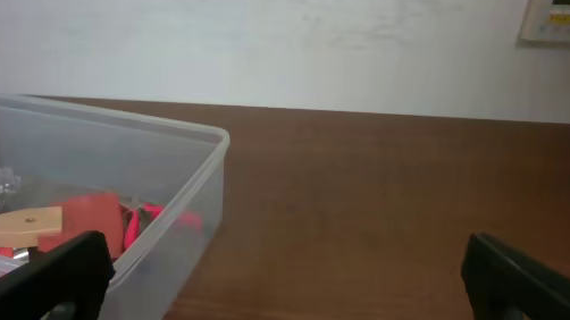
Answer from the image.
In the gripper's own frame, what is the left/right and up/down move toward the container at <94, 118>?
It's 7.6 in to the left and 3.5 in down in the gripper's frame.

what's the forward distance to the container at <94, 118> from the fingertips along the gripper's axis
Roughly 10.5 in ahead of the tips.

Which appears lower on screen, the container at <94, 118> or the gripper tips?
The gripper tips are lower in the photo.

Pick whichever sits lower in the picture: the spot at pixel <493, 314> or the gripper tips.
The spot at pixel <493, 314> is lower in the picture.

